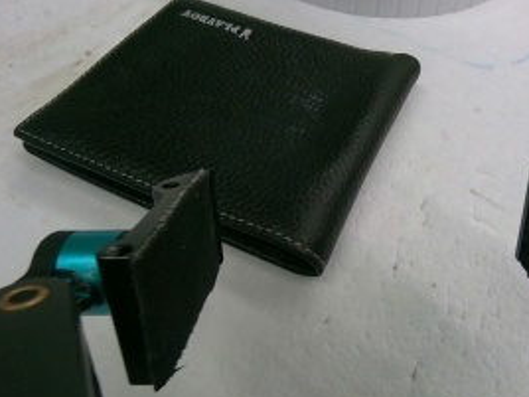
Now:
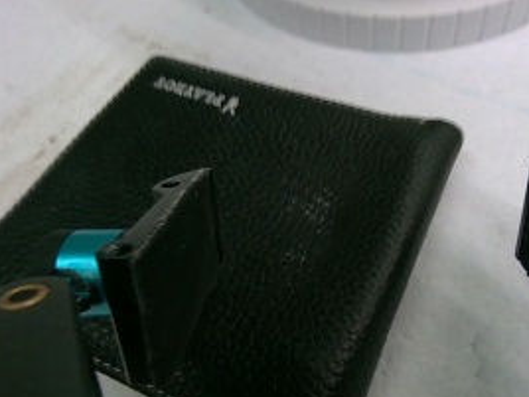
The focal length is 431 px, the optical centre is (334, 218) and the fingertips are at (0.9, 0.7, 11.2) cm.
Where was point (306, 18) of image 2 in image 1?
out of view
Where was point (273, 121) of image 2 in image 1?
[279, 46]
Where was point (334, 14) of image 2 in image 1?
out of view
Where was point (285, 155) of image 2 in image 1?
[288, 68]
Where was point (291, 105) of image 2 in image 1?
[292, 37]
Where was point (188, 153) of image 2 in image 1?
[212, 61]
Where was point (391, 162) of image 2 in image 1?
[368, 77]
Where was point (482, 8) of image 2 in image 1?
out of view
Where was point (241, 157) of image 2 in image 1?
[254, 67]
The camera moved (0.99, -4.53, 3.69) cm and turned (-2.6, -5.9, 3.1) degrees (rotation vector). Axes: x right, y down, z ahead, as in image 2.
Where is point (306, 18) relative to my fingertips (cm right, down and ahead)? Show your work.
Match in image 1: out of view, so can't triangulate
Depth by eye ≈ 16.3 cm
Right of the camera = (x − centre x) × depth / focal length = (306 − 334) × 16.3 / 431 = -1.1 cm
Down from the camera = (y − centre y) × depth / focal length = (18 − 218) × 16.3 / 431 = -7.6 cm
Offset = (right, down, depth) − fingertips = (-1.1, -7.6, 16.3) − (0.9, 0.7, 11.2) = (-2.0, -8.3, 5.1) cm
Between the fingers? no
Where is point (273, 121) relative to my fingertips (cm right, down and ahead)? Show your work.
Match in image 1: (279, 46)
Lens distortion: small
Corrected for the turn = (279, 46) rotated by (2.6, 5.9, -3.1) degrees = (313, 27)
Shift in y = 27 − 121 = -94 px
Pixels from centre = 27 − 218 = -191 px
Depth = (focal length × move down − pixels from centre × move ahead) / shift = (431 × (-4.53) − (-191) × 3.69) / (-94) = (-1952.43 − (-704.79)) / (-94) = -1247.64 / (-94) = 13.3 cm
Right of the camera = (x − centre x) × depth / focal length = (273 − 334) × 13.3 / 431 = -1.9 cm
Down from the camera = (y − centre y) × depth / focal length = (121 − 218) × 13.3 / 431 = -3.0 cm
Offset = (right, down, depth) − fingertips = (-1.9, -3.0, 13.3) − (0.9, 0.7, 11.2) = (-2.8, -3.7, 2.1) cm
Between the fingers? no
